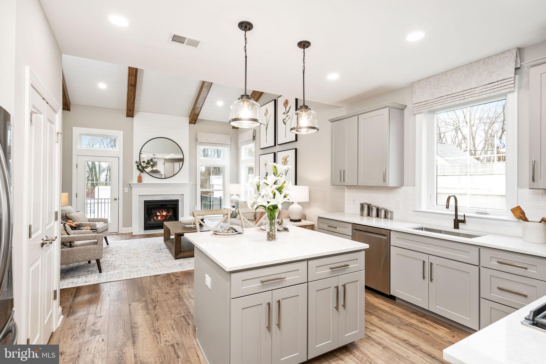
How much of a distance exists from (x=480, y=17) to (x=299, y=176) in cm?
368

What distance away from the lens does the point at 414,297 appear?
114 inches

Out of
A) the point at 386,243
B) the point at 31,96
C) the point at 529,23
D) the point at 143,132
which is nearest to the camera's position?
the point at 31,96

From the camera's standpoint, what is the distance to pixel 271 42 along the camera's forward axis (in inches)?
99.7

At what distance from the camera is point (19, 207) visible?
159 centimetres

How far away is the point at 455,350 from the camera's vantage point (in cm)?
81

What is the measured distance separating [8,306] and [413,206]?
146 inches

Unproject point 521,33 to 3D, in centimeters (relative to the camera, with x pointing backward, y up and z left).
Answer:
(-234, 127, -212)

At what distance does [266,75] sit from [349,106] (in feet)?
5.59

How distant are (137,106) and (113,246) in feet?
11.2

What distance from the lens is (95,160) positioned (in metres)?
6.57

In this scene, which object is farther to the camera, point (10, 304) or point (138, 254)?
point (138, 254)

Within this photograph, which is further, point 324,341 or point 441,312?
point 441,312

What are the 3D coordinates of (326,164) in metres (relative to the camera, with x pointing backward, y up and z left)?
(-4.73, 0.30, -0.92)

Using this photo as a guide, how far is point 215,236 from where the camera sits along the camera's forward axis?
8.09 ft

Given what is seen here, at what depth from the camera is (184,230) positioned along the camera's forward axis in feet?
16.1

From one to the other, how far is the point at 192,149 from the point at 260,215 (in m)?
3.40

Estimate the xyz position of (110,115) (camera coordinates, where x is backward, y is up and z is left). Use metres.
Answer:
(-6.67, 1.62, 3.97)

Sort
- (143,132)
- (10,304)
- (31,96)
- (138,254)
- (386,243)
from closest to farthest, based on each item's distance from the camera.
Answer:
(10,304) < (31,96) < (386,243) < (138,254) < (143,132)

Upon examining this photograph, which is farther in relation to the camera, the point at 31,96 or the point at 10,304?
the point at 31,96

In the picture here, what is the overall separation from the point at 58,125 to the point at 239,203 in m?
4.77

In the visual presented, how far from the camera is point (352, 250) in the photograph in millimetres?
2150

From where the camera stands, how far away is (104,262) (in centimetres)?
451
